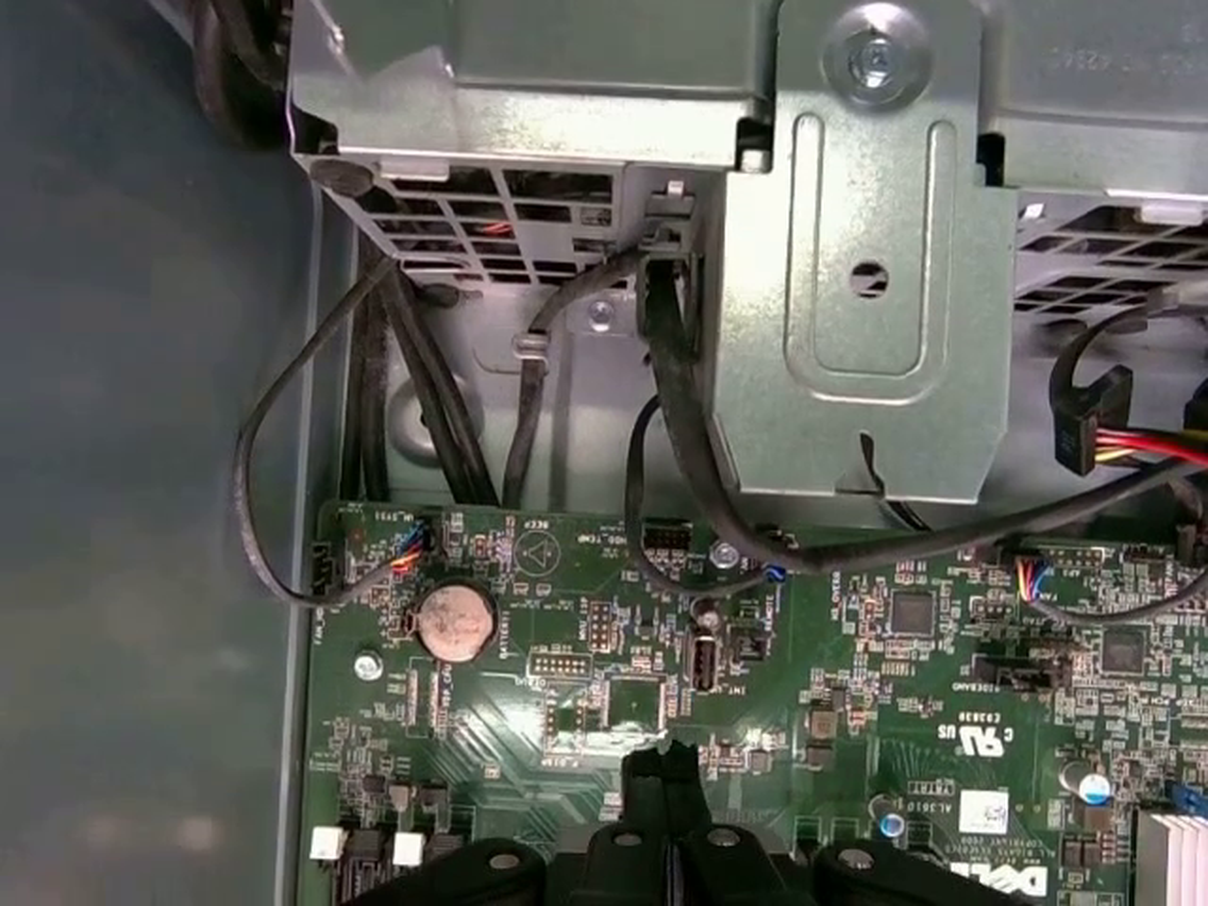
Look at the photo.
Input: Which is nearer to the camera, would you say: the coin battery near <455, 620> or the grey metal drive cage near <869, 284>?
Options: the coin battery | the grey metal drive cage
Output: the grey metal drive cage
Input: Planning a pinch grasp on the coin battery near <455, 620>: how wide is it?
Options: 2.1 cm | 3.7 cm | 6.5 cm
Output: 2.1 cm
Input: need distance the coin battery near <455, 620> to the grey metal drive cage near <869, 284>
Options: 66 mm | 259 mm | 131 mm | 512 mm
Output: 131 mm
